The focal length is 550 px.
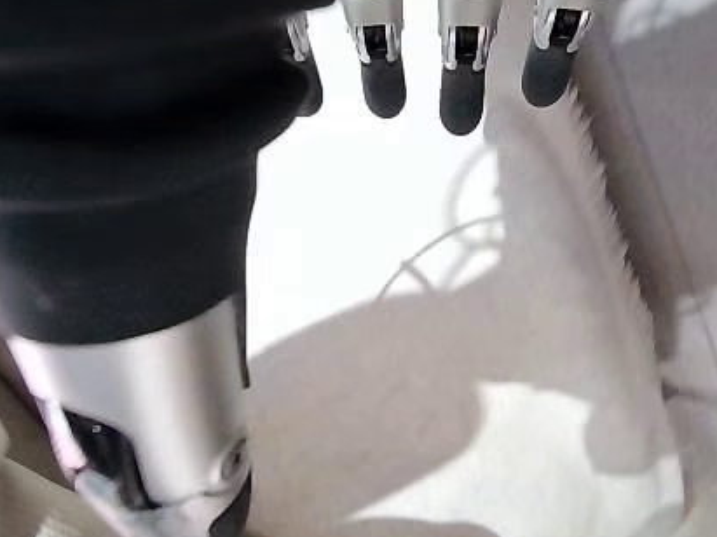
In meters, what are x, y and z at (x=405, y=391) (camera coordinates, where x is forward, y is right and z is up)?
(0.389, 0.034, -0.087)

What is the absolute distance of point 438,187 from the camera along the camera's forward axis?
1.207 feet

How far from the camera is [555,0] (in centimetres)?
12.7

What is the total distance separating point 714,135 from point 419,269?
39.5cm

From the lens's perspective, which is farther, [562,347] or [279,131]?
[562,347]

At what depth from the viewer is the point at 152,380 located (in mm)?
65

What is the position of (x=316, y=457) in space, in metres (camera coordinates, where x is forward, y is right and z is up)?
(0.373, -0.027, -0.126)

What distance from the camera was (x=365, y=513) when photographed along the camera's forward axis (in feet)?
1.308

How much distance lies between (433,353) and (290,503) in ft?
0.452

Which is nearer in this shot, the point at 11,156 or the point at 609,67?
the point at 11,156

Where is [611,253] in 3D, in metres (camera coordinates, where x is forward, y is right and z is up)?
(0.481, 0.226, 0.013)

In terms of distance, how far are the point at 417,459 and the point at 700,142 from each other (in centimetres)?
44.4

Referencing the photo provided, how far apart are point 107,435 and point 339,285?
0.286 metres

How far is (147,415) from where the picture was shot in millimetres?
68

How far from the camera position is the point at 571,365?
1.454ft

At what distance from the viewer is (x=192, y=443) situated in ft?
0.238

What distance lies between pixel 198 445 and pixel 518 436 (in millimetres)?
411

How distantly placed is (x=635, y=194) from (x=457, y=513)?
40.8 cm

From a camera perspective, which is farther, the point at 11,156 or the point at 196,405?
the point at 196,405

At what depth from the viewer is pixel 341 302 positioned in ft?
1.169

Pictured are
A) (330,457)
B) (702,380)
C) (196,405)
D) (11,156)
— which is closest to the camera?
(11,156)

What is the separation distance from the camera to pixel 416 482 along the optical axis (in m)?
0.410

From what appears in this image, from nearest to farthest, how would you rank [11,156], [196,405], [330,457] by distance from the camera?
[11,156]
[196,405]
[330,457]
